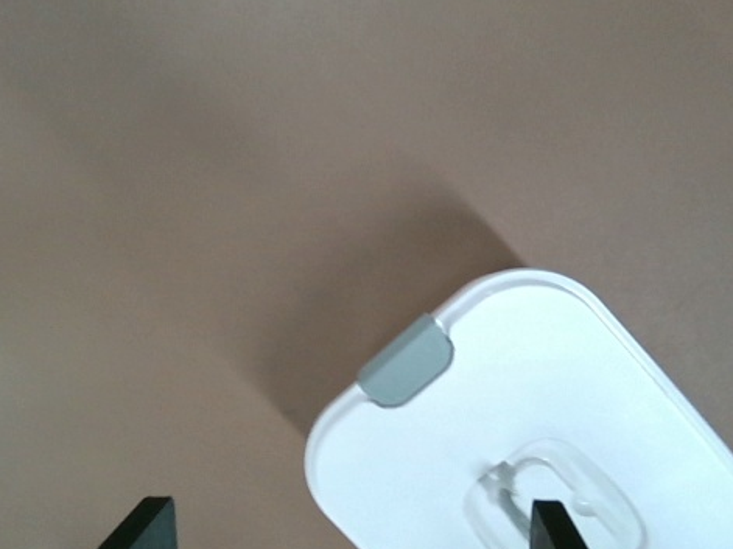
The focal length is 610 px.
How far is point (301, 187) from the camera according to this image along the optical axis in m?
0.530

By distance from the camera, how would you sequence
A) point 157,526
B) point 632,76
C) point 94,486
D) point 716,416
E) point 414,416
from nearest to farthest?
point 157,526 < point 414,416 < point 632,76 < point 716,416 < point 94,486

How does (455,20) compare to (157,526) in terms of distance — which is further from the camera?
(455,20)

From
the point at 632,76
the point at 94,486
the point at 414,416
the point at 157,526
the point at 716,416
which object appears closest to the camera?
the point at 157,526

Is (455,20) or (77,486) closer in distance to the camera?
(455,20)

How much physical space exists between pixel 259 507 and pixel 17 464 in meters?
0.242

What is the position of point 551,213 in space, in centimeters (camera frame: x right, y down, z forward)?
(16.1, -5.2, 51.9)

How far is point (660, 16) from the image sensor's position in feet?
1.592

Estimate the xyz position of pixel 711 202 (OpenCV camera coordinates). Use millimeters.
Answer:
(297, -62, 507)

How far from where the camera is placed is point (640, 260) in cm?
52.0

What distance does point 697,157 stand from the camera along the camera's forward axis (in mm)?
502

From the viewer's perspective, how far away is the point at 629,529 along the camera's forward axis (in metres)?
0.403

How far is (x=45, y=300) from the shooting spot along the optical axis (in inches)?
22.20

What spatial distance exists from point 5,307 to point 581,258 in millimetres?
526

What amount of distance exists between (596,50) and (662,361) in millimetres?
278

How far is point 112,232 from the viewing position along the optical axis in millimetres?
548

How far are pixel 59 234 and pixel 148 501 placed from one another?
1.545 feet

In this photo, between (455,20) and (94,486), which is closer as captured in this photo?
(455,20)

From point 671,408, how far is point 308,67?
38.2 cm

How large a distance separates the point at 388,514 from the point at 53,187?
0.402 m

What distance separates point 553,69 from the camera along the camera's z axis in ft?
1.635

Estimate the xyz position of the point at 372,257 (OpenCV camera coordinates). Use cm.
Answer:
(0.6, -1.5, 53.6)

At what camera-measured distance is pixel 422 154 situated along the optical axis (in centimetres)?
51.8
